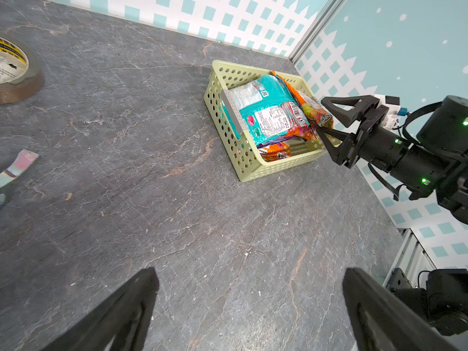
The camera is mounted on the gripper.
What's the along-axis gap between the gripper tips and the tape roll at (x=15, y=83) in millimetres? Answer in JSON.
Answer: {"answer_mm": 188}
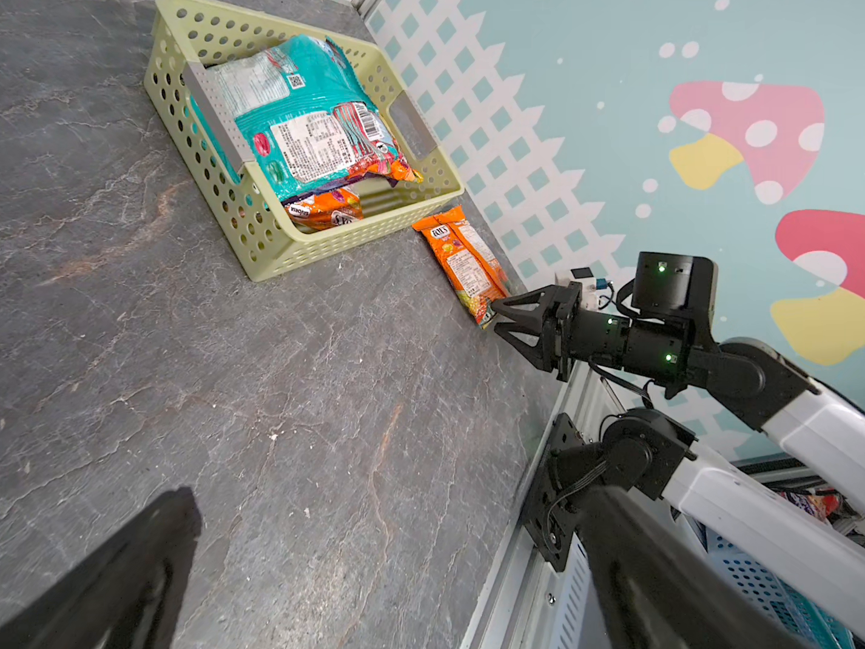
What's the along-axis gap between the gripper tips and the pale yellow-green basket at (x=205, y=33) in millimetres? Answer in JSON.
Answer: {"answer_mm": 341}
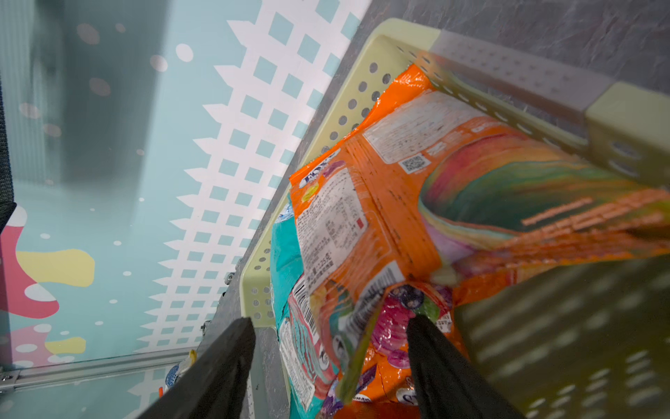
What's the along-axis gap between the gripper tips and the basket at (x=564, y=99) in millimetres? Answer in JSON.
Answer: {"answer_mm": 24}
